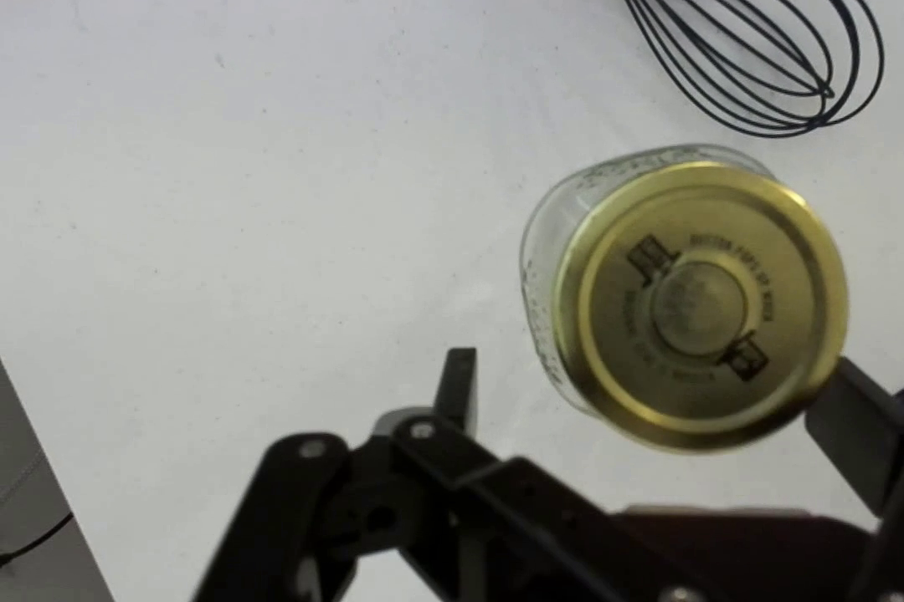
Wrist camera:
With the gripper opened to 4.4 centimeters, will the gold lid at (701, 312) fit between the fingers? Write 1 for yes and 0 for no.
0
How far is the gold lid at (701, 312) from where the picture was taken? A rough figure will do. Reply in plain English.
The distance between the lens and the gold lid at (701, 312) is 12 centimeters.
